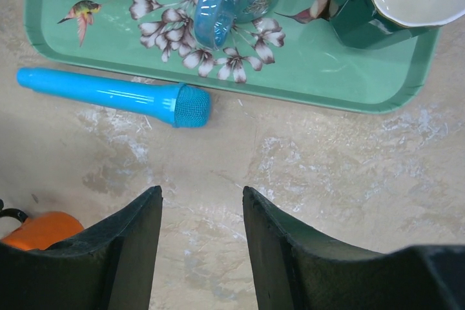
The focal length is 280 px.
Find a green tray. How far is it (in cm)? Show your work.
Position in the image: (325, 74)
Endpoints: (24, 24), (426, 74)
Size in pixels = √((426 - 24)² + (74 - 24)²) = 405 px
Real size ≈ 44.7 cm
Depth = focal length × real size / size in pixels = 280 × 44.7 / 405 = 30.9 cm
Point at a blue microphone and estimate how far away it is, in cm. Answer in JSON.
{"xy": [177, 103], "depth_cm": 28.8}
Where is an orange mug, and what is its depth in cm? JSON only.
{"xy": [45, 229], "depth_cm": 33.7}
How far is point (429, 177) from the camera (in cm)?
31.0
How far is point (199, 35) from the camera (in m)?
0.232
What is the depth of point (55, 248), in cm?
7.2
